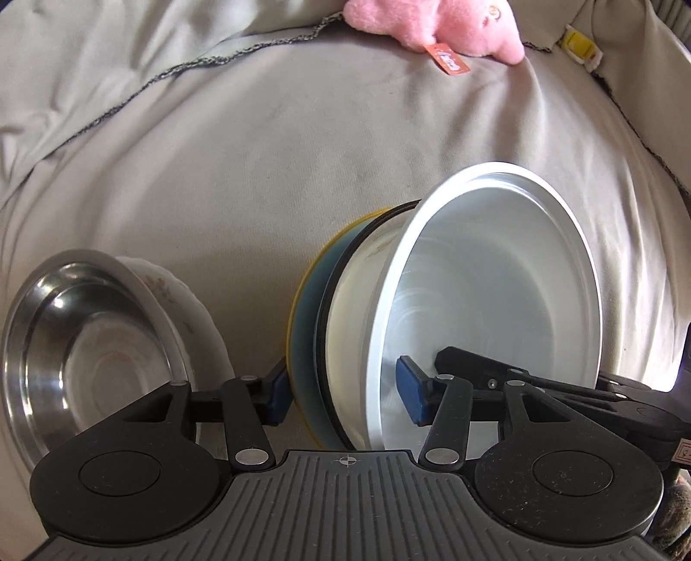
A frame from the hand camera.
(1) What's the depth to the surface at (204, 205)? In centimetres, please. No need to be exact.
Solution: It's about 23 centimetres away.
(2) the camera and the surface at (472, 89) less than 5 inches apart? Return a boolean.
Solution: False
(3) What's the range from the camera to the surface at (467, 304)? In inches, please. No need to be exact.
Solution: The camera is 6 inches from the surface at (467, 304).
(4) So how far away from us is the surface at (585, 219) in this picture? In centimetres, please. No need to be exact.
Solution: Around 26 centimetres.
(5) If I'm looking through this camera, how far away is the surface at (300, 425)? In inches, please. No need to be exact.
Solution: 8 inches or so.
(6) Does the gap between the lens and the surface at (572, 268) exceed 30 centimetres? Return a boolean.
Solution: False
